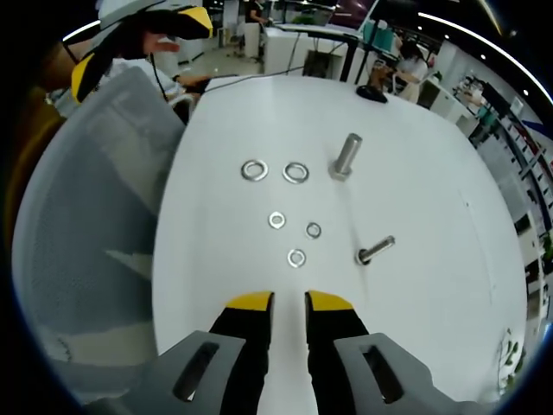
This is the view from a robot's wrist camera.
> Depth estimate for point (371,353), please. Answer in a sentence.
It's about 49 mm away.
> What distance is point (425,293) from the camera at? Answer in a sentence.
The depth is 167 mm.
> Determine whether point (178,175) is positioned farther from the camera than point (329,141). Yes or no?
no
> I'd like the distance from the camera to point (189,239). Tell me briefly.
181 mm, roughly.
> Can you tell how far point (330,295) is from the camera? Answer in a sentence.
It's 95 mm away.
